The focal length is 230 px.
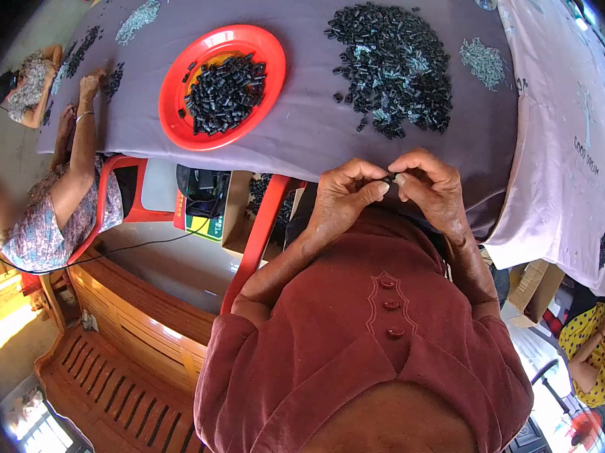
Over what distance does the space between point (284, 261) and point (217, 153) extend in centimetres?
23.0

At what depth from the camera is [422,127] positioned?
0.316 m

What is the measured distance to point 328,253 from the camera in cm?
28.9

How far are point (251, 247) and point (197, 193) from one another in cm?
55.5

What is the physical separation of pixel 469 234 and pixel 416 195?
9.6 cm

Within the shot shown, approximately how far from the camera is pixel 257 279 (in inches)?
13.44

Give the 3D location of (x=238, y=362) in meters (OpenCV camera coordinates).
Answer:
(-0.059, 0.121, 0.178)

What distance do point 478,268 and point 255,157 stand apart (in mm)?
390

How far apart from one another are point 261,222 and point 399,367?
336 mm

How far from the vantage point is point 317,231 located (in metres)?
0.268

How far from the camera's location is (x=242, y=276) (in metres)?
0.423

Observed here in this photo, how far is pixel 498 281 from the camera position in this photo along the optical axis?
2.049ft

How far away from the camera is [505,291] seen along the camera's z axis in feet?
2.067

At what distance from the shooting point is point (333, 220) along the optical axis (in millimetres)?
257

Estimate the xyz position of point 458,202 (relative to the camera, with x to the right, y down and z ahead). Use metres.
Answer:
(0.176, -0.028, 0.220)

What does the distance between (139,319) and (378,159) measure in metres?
1.056

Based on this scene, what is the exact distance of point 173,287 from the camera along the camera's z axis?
3.615 ft

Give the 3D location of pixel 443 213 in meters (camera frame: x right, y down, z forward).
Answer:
(0.156, -0.016, 0.226)
